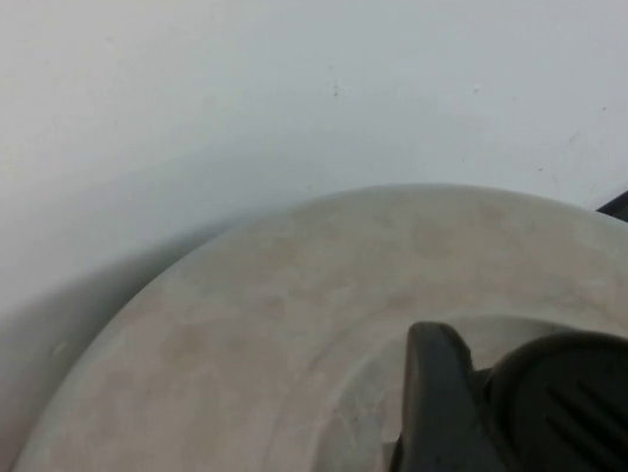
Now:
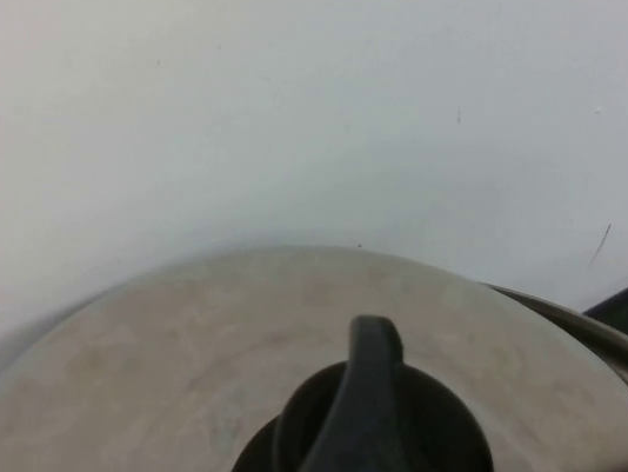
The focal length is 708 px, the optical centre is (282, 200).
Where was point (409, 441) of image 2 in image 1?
on the gripper
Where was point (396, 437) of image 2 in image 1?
on the gripper
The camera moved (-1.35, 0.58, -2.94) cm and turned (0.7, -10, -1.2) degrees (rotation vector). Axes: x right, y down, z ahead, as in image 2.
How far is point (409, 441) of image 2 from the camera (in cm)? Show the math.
Same point in image 1: it moves with the camera, so can't triangulate
Depth ≈ 7.6 cm
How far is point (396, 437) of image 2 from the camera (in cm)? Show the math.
Same point in image 1: it moves with the camera, so can't triangulate
Depth ≈ 7.7 cm
